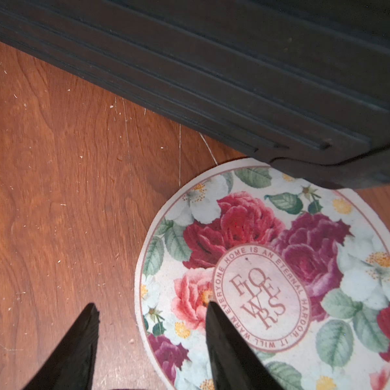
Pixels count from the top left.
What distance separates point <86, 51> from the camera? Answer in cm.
11.4 centimeters

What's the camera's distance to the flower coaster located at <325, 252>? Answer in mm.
170 millimeters

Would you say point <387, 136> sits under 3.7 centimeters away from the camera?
no

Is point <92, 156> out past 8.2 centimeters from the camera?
yes

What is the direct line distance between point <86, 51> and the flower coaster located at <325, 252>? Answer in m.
0.194 meters

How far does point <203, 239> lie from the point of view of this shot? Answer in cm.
16.6 centimeters

